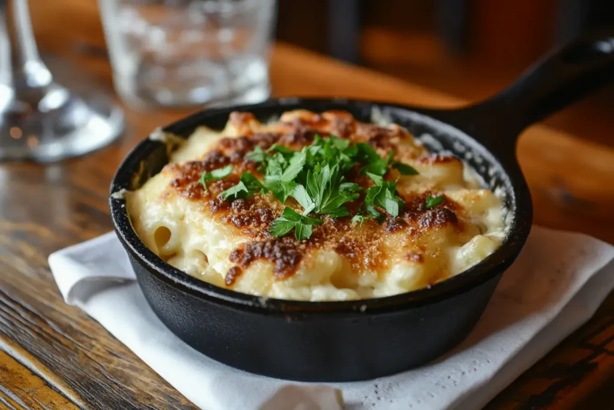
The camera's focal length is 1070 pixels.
Could you estimate how far the baked pasta is from the camera (cm)? Digits only.
Answer:
41.1
Is the black skillet rim or is the fresh parsley garnish at (324, 182) the farther one from the camera?
Answer:
fresh parsley garnish
Any idea how far the black skillet rim at (308, 306) is from the fresh parsley garnish at (324, 182) (cm)? Digits only.
Answer:
7.0
How far away from the viewer does point (342, 274) sit (cm)? Digits only.
Answer:
39.0
Looking at this photo, what's the depth of point (453, 329) (cm)? Digits only.
Answer:
39.1
